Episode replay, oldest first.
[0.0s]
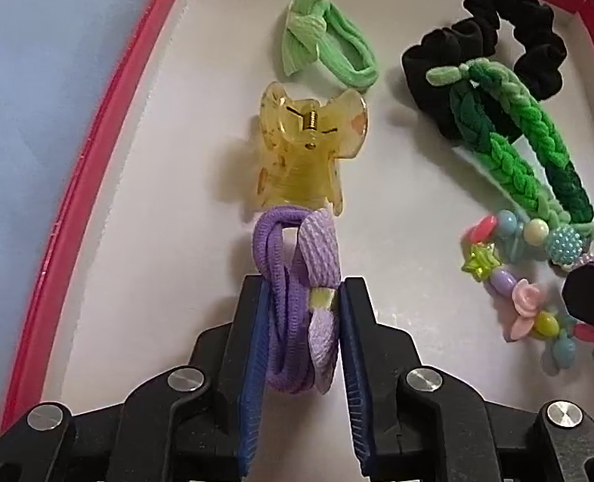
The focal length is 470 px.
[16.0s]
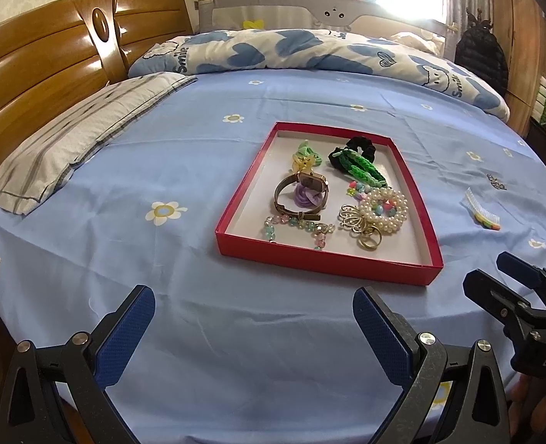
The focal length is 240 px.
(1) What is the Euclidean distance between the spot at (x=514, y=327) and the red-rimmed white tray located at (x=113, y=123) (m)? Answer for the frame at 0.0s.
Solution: 0.147
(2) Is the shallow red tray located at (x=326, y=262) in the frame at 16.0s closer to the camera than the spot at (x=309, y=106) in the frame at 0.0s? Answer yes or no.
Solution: No.
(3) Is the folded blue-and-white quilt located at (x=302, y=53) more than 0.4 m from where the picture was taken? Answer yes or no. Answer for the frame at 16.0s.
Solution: Yes.
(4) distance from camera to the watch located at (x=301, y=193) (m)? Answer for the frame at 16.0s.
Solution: 0.279
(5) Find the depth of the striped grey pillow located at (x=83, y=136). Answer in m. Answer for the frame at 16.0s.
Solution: 0.377
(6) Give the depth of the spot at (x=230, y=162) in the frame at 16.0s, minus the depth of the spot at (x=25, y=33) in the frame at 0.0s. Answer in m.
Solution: 0.193
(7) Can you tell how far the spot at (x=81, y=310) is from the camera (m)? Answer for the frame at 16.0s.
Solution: 0.163
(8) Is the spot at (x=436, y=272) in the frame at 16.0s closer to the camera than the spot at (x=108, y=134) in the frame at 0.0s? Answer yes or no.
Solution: No.
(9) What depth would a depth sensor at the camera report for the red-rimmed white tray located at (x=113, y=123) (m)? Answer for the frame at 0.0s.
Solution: 0.128
